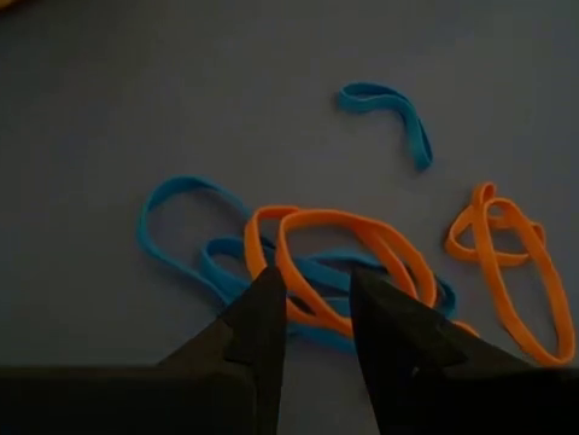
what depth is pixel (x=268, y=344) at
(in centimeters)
approximately 7.0 cm
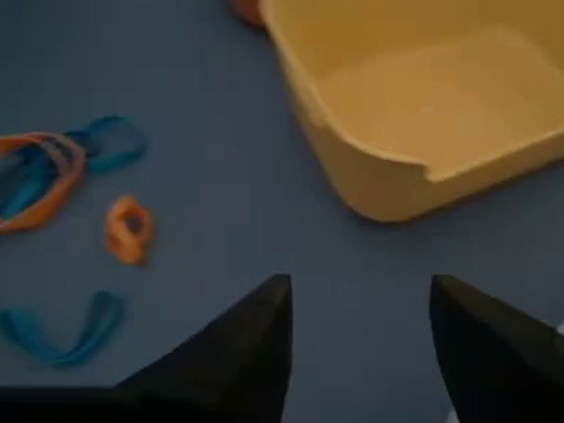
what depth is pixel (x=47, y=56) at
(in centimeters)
approximately 34.6 cm
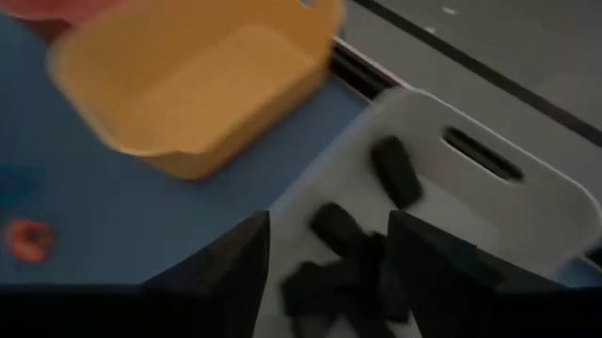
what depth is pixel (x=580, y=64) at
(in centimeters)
approximately 136.2 cm
